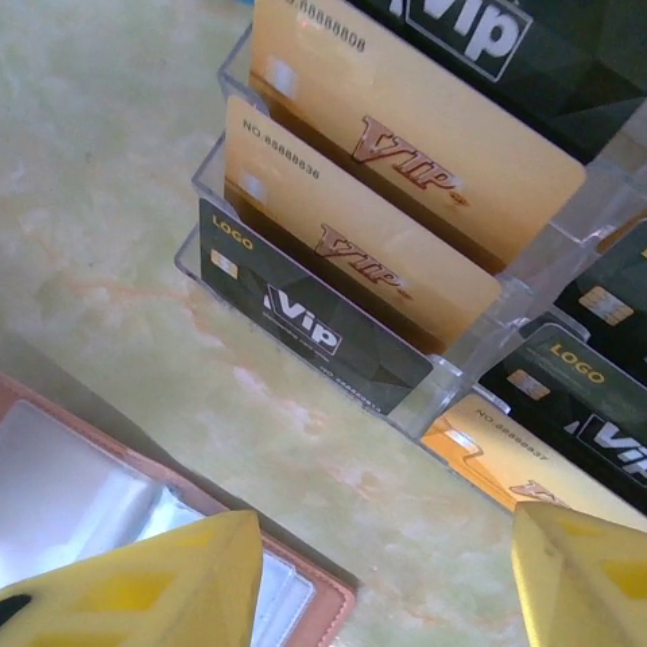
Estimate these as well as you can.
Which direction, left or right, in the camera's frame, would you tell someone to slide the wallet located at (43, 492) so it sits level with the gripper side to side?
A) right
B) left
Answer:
A) right
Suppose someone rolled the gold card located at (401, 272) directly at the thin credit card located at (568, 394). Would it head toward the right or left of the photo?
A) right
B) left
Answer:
A) right
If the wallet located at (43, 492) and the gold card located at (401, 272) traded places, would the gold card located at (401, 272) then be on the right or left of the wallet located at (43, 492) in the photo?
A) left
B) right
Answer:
A) left
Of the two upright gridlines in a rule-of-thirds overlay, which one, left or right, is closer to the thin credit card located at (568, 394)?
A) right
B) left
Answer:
A) right
